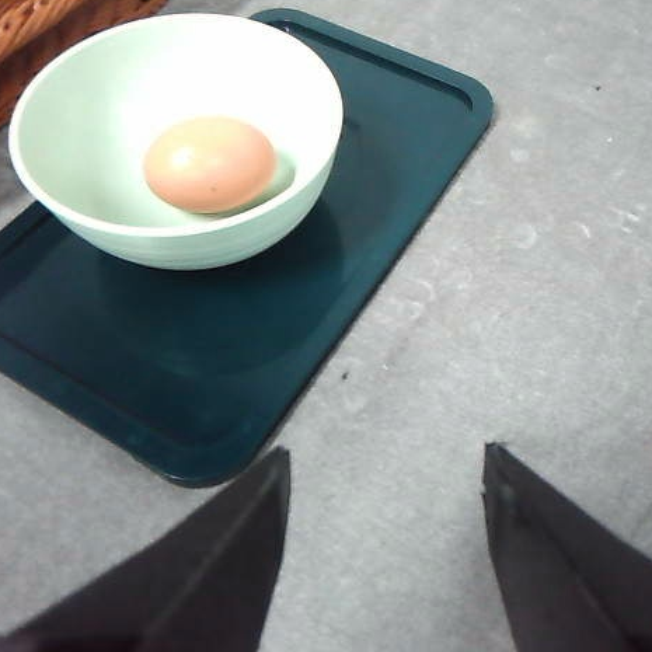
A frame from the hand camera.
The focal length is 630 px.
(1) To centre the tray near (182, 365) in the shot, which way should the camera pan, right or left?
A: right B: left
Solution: B: left
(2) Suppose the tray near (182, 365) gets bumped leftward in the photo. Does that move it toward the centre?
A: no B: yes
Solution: A: no
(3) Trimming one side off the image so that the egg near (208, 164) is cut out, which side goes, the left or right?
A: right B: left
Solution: B: left
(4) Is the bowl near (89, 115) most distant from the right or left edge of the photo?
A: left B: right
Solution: B: right
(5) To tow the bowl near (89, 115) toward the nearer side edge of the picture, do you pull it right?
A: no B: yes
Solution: A: no
